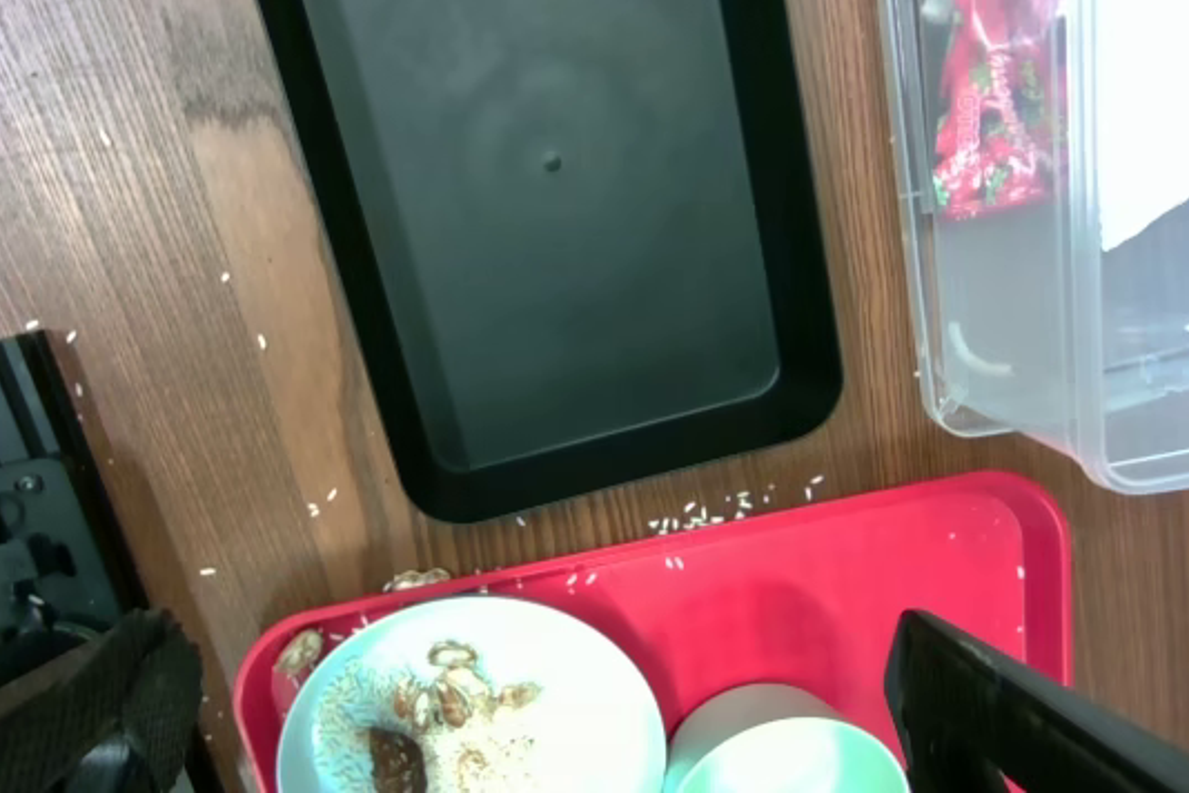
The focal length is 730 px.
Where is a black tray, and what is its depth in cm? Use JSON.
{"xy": [566, 237], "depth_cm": 31.8}
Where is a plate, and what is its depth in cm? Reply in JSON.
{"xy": [466, 705], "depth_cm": 35.0}
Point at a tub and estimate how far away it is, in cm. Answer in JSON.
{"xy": [1076, 237], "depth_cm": 23.0}
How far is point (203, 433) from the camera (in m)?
0.324
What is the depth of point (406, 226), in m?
0.311
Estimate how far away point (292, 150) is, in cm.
30.3
